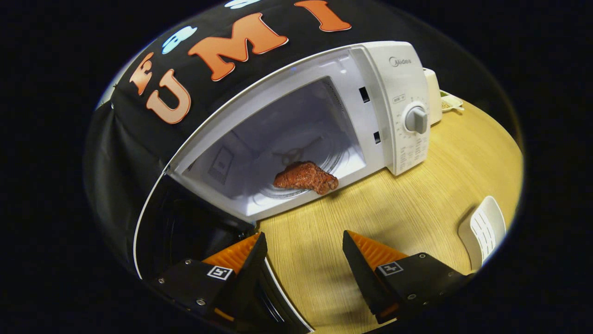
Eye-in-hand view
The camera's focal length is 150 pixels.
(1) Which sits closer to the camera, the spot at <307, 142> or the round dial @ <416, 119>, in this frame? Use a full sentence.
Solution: Depth-wise, of the spot at <307, 142> and the round dial @ <416, 119>, the nearer is the round dial @ <416, 119>.
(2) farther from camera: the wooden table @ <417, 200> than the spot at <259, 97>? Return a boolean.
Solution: True
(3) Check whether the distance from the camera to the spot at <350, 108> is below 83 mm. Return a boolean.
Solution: False
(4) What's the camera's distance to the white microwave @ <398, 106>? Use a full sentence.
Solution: Measured from the camera, the white microwave @ <398, 106> is 13 cm away.
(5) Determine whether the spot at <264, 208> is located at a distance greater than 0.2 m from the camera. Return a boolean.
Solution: True
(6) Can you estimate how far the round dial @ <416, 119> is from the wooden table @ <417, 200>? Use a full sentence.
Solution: Between the wooden table @ <417, 200> and the round dial @ <416, 119>, the distance is 15 cm.
